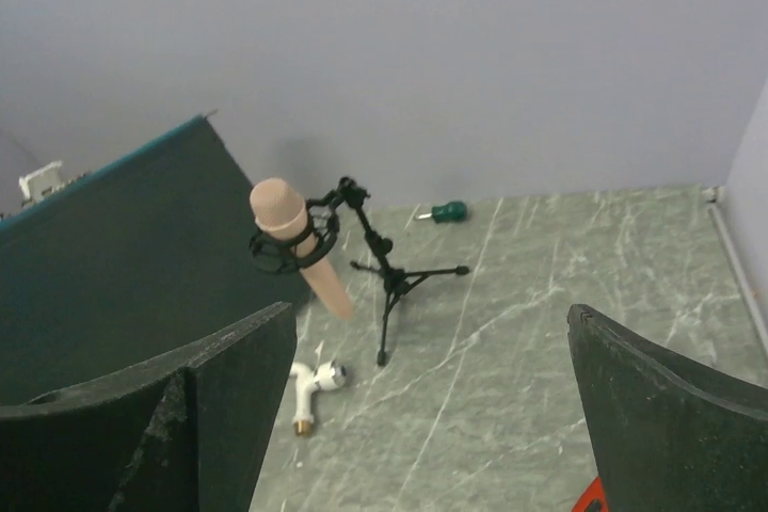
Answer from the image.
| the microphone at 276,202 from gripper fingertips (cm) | 33.4 |
